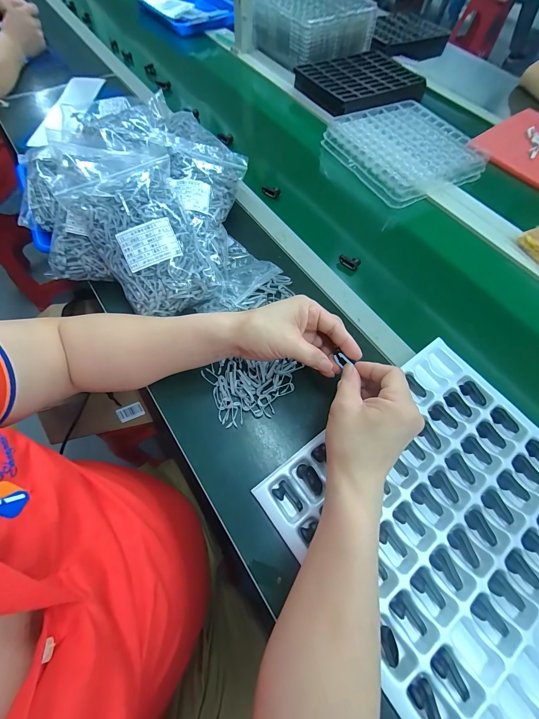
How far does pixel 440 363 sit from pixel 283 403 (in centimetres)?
23.1

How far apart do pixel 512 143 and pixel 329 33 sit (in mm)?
525

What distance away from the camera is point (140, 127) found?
478 mm

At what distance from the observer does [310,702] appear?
198 millimetres

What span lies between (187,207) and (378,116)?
52.1 cm

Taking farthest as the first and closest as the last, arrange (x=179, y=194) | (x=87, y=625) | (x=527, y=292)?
(x=527, y=292), (x=179, y=194), (x=87, y=625)

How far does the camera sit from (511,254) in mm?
509

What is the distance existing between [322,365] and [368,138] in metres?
0.557

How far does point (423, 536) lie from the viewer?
303 mm

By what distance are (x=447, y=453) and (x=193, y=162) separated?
0.539m

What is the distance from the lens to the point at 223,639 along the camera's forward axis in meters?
0.401

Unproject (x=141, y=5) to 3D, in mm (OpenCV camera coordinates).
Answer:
(-414, -1140, 898)

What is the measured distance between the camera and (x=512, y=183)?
578mm

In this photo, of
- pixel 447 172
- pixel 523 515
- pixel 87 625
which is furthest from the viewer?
pixel 447 172

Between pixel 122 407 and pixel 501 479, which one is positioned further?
pixel 122 407

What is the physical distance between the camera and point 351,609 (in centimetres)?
21.9

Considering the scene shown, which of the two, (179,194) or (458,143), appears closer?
(179,194)

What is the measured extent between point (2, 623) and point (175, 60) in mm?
1453

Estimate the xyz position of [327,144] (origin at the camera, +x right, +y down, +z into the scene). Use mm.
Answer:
(130, -480, 623)

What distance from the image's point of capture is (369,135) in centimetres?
58.9

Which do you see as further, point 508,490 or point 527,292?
point 527,292

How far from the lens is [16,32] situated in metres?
0.695

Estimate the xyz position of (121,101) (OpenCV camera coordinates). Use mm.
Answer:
(-312, -542, 586)
